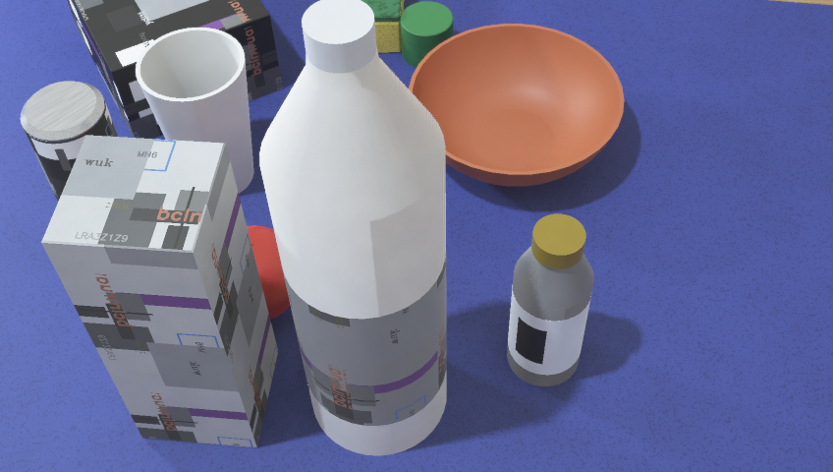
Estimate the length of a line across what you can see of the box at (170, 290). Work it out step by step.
Physical span ≈ 10.7 cm
Opposite edges: (78, 314), (257, 269)
Span in pixels = sqrt((257 - 78)^2 + (314 - 269)^2) = 185 px
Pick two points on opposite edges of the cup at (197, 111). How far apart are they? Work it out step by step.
Physical span ≈ 6.4 cm
Opposite edges: (155, 115), (248, 107)
Span in pixels = sqrt((248 - 155)^2 + (115 - 107)^2) = 93 px
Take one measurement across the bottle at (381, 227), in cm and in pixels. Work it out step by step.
Physical span ≈ 8.4 cm
Opposite edges: (274, 228), (445, 227)
Span in pixels = sqrt((445 - 274)^2 + (228 - 227)^2) = 171 px
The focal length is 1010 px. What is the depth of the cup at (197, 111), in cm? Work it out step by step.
Distance = focal length * physical span / span in pixels = 1010 * 6.4 / 93 = 69.5 cm
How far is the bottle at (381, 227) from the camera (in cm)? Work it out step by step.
Distance = focal length * physical span / span in pixels = 1010 * 8.4 / 171 = 49.6 cm
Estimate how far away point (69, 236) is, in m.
0.486
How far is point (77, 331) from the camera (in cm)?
69.7
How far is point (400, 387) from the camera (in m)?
0.574
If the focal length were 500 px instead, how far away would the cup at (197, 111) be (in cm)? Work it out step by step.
Distance = focal length * physical span / span in pixels = 500 * 6.4 / 93 = 34.4 cm
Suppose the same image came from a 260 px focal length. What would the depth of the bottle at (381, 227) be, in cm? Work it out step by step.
Distance = focal length * physical span / span in pixels = 260 * 8.4 / 171 = 12.8 cm
